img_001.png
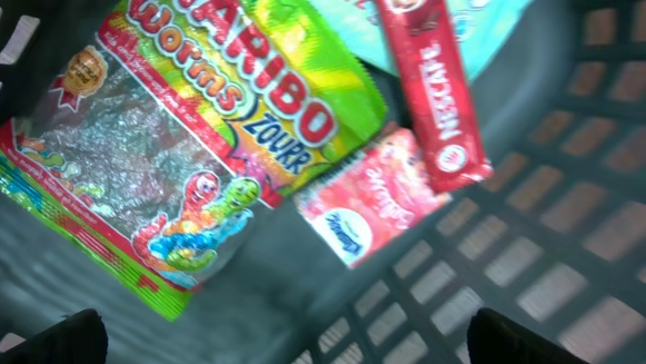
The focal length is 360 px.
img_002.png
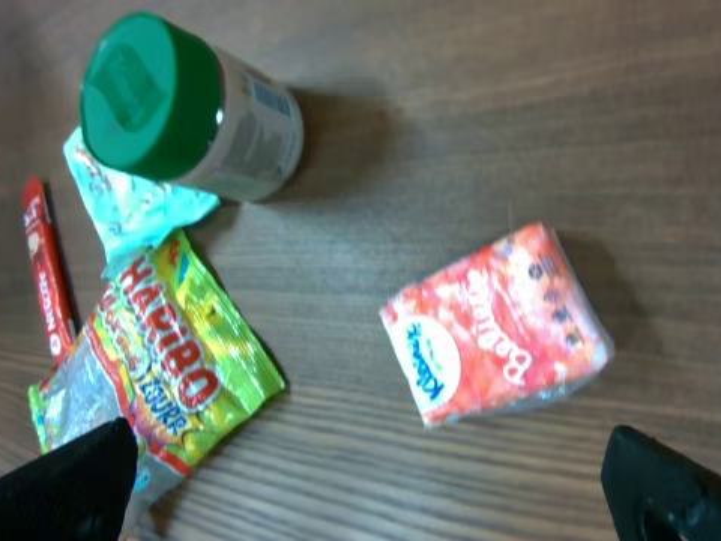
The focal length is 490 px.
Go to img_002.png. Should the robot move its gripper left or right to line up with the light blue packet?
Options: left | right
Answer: left
